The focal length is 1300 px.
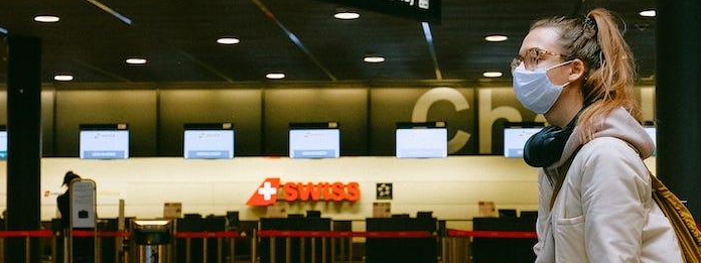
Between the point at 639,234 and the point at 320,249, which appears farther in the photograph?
the point at 320,249

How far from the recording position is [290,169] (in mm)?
22149

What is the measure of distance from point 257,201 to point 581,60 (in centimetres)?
1952

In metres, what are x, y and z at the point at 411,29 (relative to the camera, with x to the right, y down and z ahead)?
(0.70, -1.17, 14.94)

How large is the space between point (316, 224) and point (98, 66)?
394cm

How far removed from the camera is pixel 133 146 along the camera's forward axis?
22.3 metres

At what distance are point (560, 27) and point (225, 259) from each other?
16953 millimetres

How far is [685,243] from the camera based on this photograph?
2.63 m

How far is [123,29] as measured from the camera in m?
14.9

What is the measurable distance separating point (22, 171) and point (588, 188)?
14.1 meters

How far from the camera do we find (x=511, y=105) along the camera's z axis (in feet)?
72.4

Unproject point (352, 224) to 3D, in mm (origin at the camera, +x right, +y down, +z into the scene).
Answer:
(25, 1536, 21508)

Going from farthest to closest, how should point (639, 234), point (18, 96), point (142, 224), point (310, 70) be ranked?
point (310, 70)
point (18, 96)
point (142, 224)
point (639, 234)

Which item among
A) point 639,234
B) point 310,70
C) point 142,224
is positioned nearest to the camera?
point 639,234

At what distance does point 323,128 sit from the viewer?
21.6 meters

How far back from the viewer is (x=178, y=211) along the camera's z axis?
70.8 ft

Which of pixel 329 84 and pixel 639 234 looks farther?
pixel 329 84

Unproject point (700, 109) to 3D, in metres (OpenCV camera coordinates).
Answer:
(2.07, -0.13, 7.69)

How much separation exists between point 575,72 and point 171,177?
19.9m

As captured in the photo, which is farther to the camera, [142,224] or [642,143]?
[142,224]

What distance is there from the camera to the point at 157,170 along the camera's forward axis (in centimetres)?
2223

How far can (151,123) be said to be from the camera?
22261mm

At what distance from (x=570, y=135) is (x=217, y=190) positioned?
65.0ft
